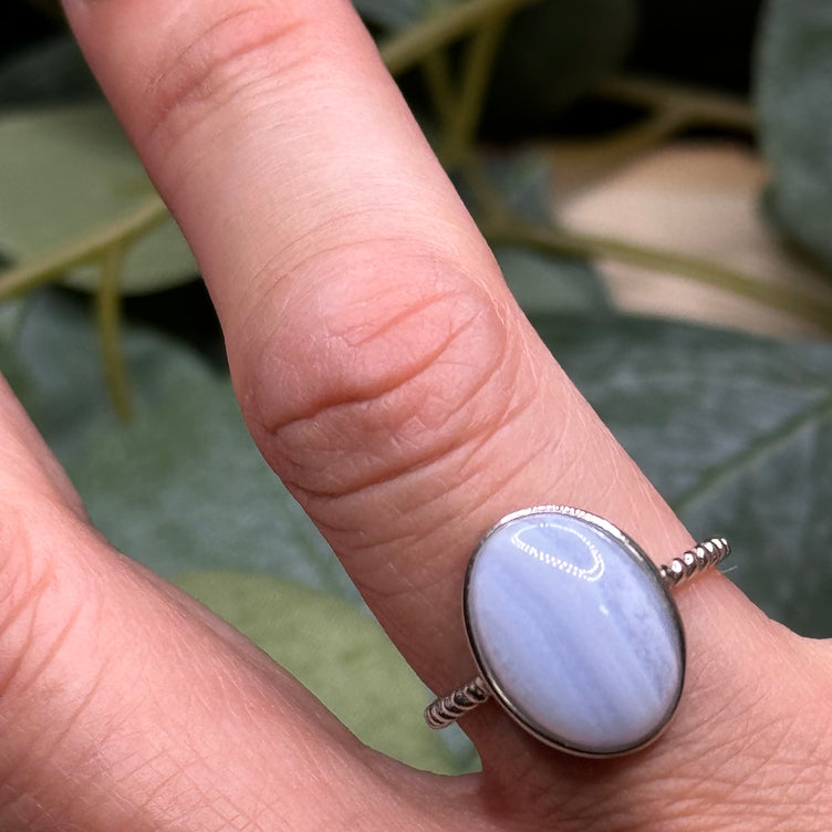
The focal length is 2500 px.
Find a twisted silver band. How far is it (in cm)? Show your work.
Position in the image: (479, 686)
Opposite edges: (427, 721), (726, 543)
Size in the image = sqrt((726 - 427)^2 + (721 - 543)^2) = 348 px
Real size ≈ 2.0 cm
Depth = focal length * real size / size in the image = 2500 * 2.0 / 348 = 14.4 cm
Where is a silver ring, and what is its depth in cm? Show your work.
Position in the image: (574, 633)
Opposite edges: (520, 512), (630, 749)
Size in the image = sqrt((630 - 520)^2 + (749 - 512)^2) = 261 px
Real size ≈ 1.4 cm
Depth = focal length * real size / size in the image = 2500 * 1.4 / 261 = 13.4 cm
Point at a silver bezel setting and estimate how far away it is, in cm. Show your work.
Position in the image: (490, 675)
Opposite edges: (552, 506), (594, 756)
Size in the image = sqrt((594 - 552)^2 + (756 - 506)^2) = 254 px
Real size ≈ 1.4 cm
Depth = focal length * real size / size in the image = 2500 * 1.4 / 254 = 13.8 cm
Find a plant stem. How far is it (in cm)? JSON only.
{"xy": [684, 269], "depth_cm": 21.9}
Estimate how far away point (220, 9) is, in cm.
14.5
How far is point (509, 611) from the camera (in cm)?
13.6
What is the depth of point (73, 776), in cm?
13.9
